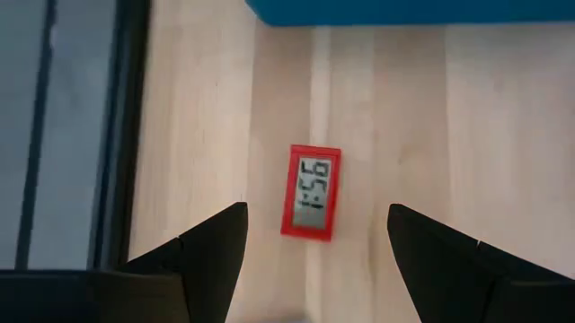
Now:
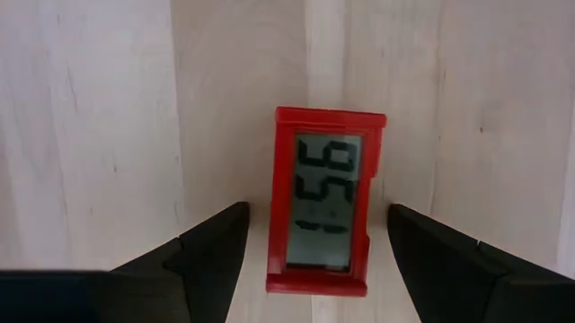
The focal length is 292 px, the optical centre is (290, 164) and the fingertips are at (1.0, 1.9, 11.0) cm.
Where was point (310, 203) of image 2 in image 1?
[305, 191]
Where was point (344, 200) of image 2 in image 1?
[322, 191]
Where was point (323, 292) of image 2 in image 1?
[309, 238]
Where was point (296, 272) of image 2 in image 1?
[296, 226]
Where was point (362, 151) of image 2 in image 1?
[331, 167]
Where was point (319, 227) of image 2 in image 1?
[309, 204]
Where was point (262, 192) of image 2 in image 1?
[282, 184]
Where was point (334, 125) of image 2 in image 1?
[318, 154]
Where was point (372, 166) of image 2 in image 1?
[335, 175]
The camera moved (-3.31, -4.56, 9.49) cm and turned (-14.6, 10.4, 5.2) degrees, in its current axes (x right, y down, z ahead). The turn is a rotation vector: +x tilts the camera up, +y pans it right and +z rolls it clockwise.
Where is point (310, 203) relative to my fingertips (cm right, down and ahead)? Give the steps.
Same point in image 1: (305, 191)
Lens distortion: small
Corrected for the turn = (305, 191) rotated by (14.6, -10.4, -5.2) degrees = (250, 117)
Disparity in y = 117 - 203 = -86 px
Pixels from centre = 117 - 164 = -47 px
Depth = (focal length * move down - pixels from centre * move ahead) / disparity = (292 * (-4.56) - (-47) * 9.49) / (-86) = (-1331.52 - (-446.03)) / (-86) = -885.49 / (-86) = 10.3 cm
Right of the camera = (x - centre x) * depth / focal length = (310 - 290) * 10.3 / 292 = 0.7 cm
Down from the camera = (y - centre y) * depth / focal length = (203 - 164) * 10.3 / 292 = 1.4 cm
Offset = (right, down, depth) - fingertips = (0.7, 1.4, 10.3) - (1.0, 1.9, 11.0) = (-0.3, -0.5, -0.7) cm
Would the fingertips close on that exact spot? yes
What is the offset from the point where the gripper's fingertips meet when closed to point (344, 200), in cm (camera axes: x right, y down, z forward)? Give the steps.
Same point in image 1: (322, 191)
Lens distortion: small
Corrected for the turn = (322, 191) rotated by (14.6, -10.4, -5.2) degrees = (268, 115)
Disparity in y = 115 - 200 = -85 px
Pixels from centre = 115 - 164 = -49 px
Depth = (focal length * move down - pixels from centre * move ahead) / disparity = (292 * (-4.56) - (-49) * 9.49) / (-85) = (-1331.52 - (-465.01)) / (-85) = -866.51 / (-85) = 10.2 cm
Right of the camera = (x - centre x) * depth / focal length = (344 - 290) * 10.2 / 292 = 1.9 cm
Down from the camera = (y - centre y) * depth / focal length = (200 - 164) * 10.2 / 292 = 1.3 cm
Offset = (right, down, depth) - fingertips = (1.9, 1.3, 10.2) - (1.0, 1.9, 11.0) = (0.9, -0.6, -0.8) cm
Would the fingertips close on that exact spot? yes
